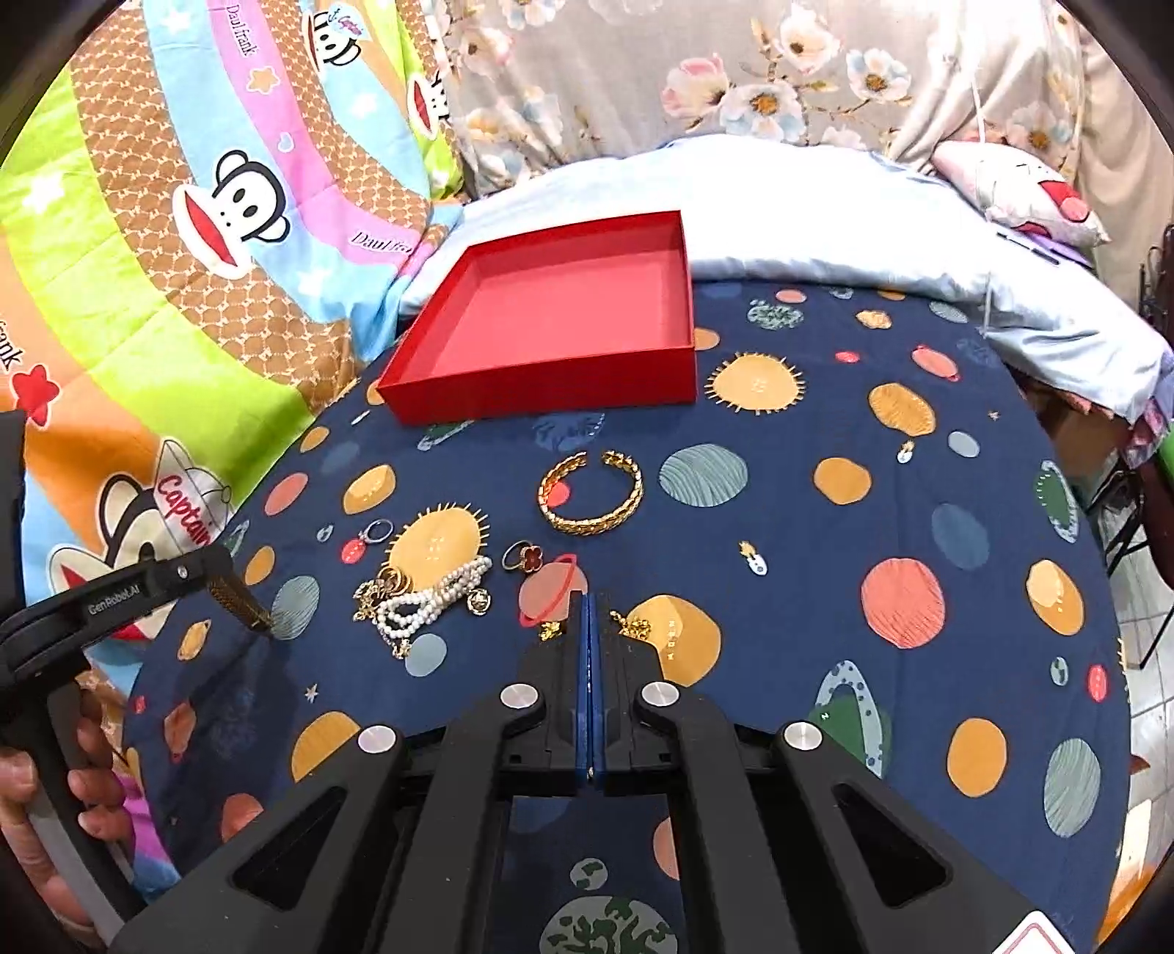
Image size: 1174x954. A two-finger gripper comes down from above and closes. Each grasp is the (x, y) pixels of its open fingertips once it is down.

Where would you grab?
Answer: [[368, 618], [510, 579]]

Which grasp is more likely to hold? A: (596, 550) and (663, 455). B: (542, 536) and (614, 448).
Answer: B

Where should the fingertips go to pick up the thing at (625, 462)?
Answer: [[523, 512], [657, 472]]

